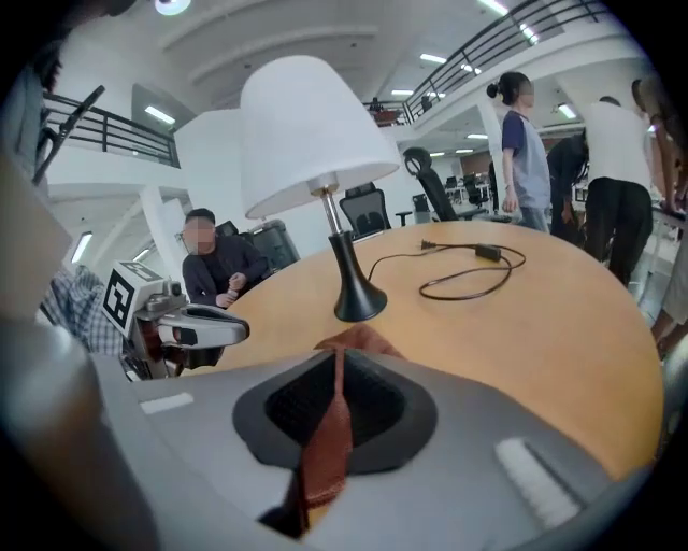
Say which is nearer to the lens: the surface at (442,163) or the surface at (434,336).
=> the surface at (434,336)
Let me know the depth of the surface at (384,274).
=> It's about 0.36 m away.
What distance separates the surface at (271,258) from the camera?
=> Roughly 2.03 m from the viewpoint.
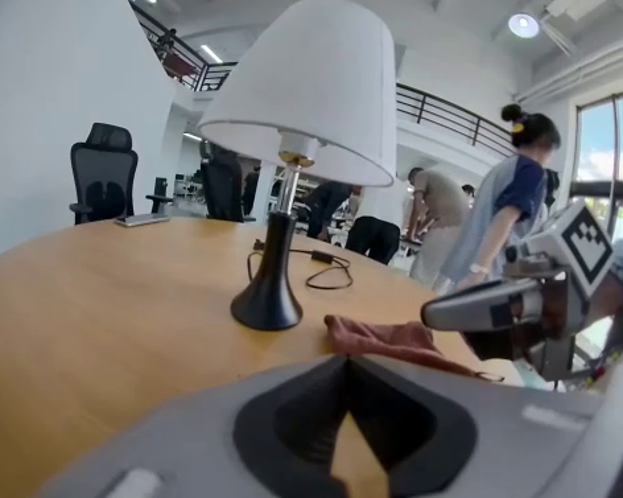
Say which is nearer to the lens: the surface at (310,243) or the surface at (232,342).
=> the surface at (232,342)
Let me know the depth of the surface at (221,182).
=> It's about 0.98 m away.
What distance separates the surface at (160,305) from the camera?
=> Roughly 0.21 m from the viewpoint.
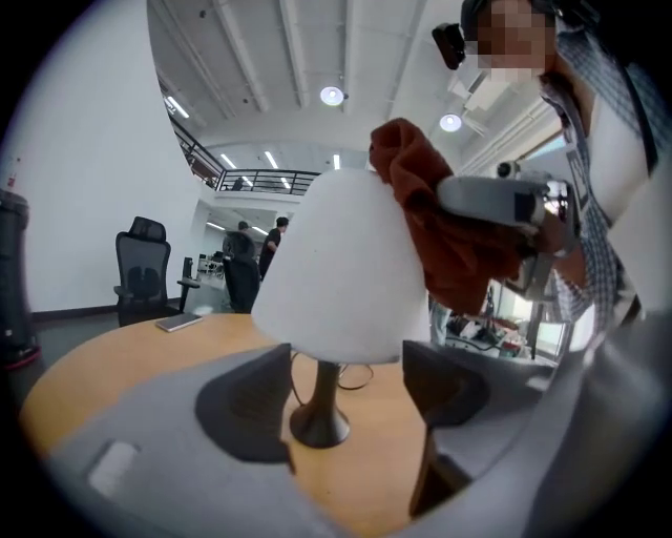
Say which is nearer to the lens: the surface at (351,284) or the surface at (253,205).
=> the surface at (351,284)
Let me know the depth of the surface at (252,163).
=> It's about 4.12 m away.
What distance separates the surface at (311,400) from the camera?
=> Roughly 0.19 m from the viewpoint.
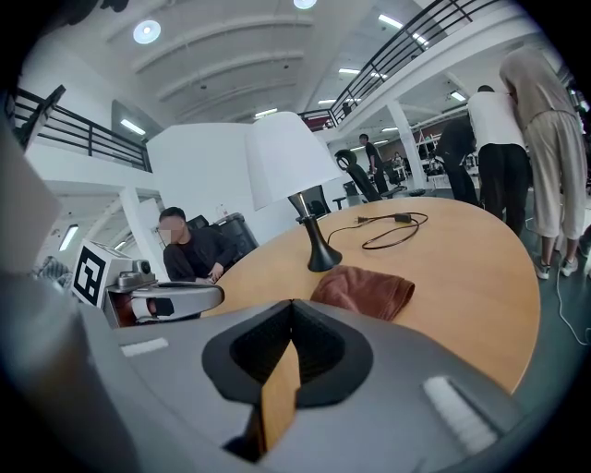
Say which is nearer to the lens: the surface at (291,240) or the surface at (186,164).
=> the surface at (291,240)
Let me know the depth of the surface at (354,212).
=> It's about 0.70 m away.
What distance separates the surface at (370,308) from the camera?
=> Roughly 0.16 m from the viewpoint.
